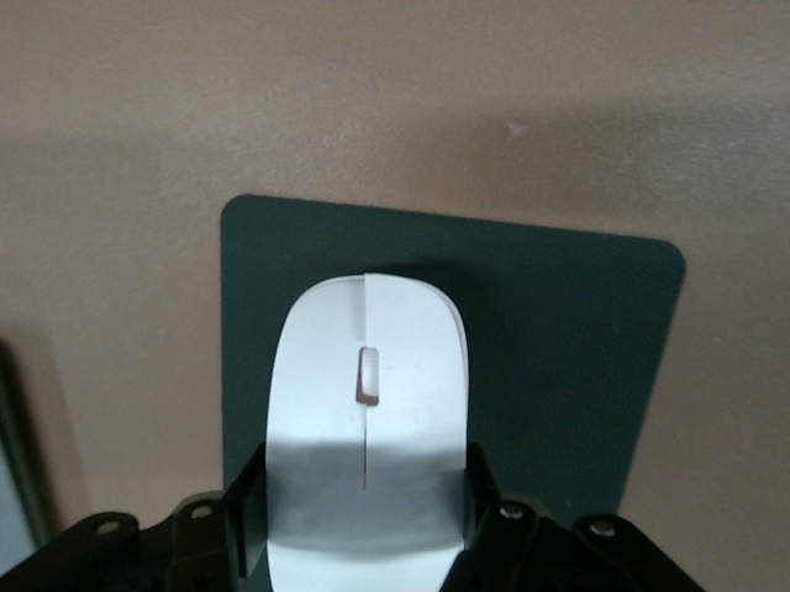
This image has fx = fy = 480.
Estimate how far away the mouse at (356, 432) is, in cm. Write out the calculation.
Real size: about 5.4 cm
Opposite edges: (266, 432), (465, 432)
Size in pixels = 465 - 266 = 199 px
Depth = focal length * real size / size in pixels = 480 * 5.4 / 199 = 13.0 cm
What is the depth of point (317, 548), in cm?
12.7
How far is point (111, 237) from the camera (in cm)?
17.9
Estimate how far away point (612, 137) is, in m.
0.152
